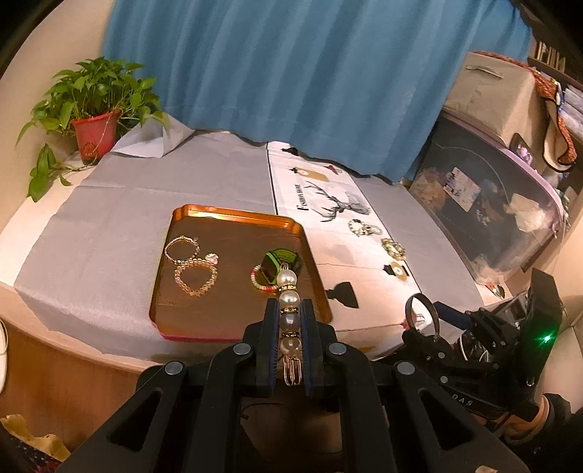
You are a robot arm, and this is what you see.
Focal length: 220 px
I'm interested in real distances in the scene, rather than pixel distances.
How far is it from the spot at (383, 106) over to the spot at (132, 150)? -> 81.3 centimetres
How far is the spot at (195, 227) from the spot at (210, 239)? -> 4.0 centimetres
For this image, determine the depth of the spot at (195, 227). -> 38.1 centimetres
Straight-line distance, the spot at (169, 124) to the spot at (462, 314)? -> 75.3 centimetres
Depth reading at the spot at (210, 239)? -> 37.4 centimetres
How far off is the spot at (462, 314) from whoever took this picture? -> 19.1 centimetres
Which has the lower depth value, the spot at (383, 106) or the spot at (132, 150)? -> the spot at (132, 150)
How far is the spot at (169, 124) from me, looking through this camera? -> 50.1 centimetres
